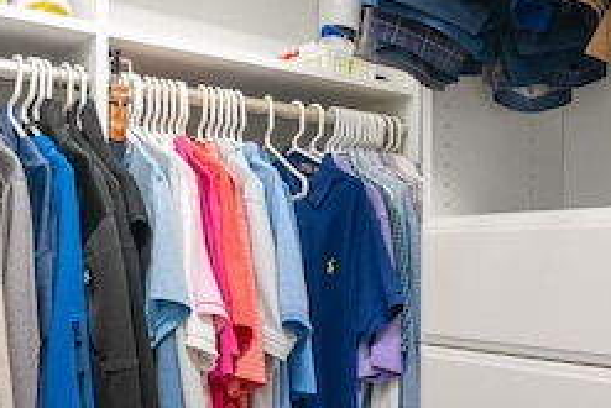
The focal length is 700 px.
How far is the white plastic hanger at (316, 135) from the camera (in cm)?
142.5
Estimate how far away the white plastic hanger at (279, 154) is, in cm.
135.4
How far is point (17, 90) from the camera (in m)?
1.112
